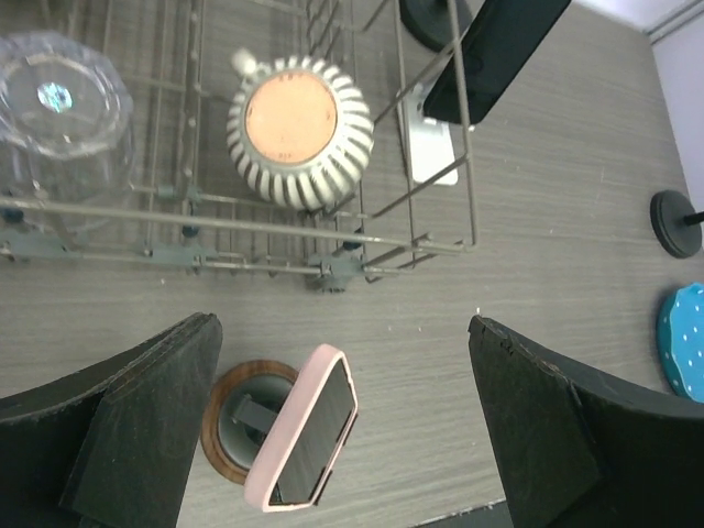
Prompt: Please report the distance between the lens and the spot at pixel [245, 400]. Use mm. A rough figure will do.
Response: 317 mm

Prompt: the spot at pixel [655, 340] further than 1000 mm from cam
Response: No

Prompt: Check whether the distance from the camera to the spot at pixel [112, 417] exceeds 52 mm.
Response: Yes

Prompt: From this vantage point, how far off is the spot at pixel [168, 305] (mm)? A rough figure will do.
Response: 329 mm

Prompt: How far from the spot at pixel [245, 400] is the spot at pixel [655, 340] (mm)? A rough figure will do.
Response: 573 mm

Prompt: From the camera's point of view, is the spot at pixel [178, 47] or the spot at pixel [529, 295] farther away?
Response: The spot at pixel [529, 295]

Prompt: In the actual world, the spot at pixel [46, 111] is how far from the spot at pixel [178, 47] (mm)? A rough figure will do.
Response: 205 mm

